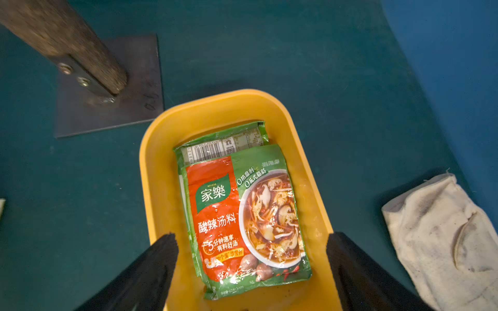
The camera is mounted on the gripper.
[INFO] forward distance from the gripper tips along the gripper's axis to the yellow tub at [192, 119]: 5.3 inches
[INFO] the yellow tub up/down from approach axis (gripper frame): up by 0.9 inches
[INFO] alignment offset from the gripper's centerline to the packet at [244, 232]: left by 0.2 inches; down by 3.0 inches
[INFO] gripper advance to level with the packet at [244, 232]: 2.7 inches
